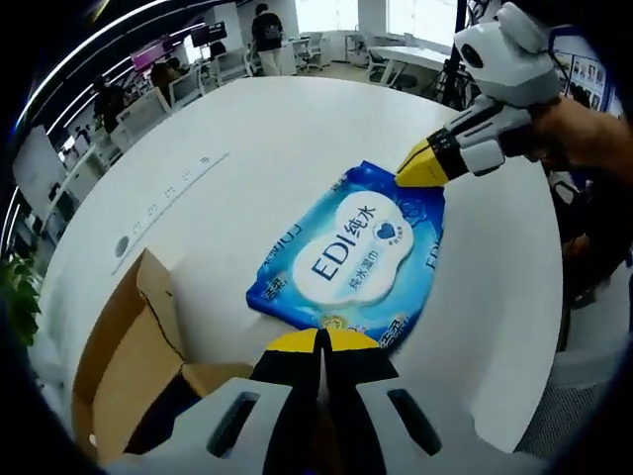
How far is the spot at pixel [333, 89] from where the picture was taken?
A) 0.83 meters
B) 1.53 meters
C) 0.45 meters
C
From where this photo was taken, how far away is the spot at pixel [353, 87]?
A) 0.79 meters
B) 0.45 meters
B
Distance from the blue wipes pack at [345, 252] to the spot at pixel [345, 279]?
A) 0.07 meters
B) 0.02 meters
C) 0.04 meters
B
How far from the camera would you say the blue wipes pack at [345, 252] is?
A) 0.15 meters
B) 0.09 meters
A
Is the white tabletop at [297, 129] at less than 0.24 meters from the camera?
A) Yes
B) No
B
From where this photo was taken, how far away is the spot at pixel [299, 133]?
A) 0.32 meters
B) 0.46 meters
A
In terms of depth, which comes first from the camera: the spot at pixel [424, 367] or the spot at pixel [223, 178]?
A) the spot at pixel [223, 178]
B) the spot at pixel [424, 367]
B
